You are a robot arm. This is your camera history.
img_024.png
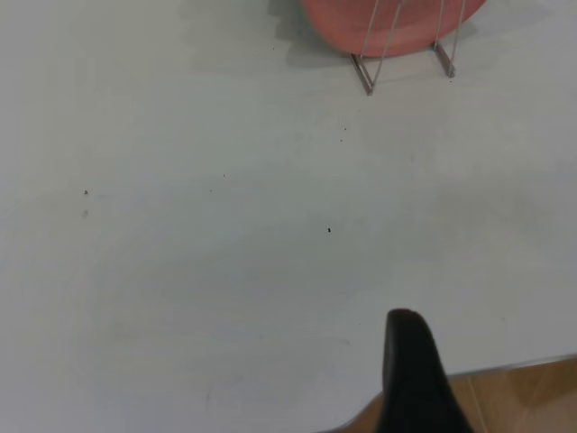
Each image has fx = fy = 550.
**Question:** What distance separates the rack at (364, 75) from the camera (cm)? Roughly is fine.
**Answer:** ~55 centimeters

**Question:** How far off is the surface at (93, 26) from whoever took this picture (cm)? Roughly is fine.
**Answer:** ~58 centimeters

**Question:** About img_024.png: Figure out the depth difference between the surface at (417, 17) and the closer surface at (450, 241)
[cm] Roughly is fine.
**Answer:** ~8 centimeters

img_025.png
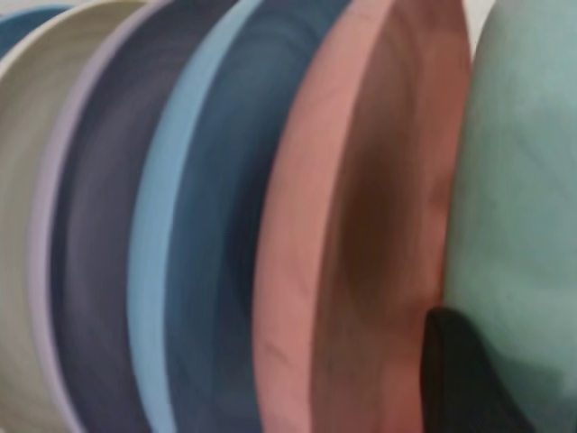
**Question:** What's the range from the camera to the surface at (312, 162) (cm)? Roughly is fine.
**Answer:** ~13 centimeters

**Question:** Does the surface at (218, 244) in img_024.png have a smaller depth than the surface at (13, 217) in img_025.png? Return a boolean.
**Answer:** false

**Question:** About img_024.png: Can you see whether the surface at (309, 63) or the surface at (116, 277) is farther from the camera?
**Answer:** the surface at (309, 63)

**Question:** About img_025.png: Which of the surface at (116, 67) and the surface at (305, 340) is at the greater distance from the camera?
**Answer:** the surface at (116, 67)

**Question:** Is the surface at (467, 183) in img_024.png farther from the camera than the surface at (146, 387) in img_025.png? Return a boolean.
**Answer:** true

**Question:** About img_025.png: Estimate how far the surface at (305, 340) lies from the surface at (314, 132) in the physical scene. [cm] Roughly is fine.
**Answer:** ~5 centimeters

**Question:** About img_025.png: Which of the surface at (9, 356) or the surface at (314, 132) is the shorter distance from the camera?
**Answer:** the surface at (314, 132)

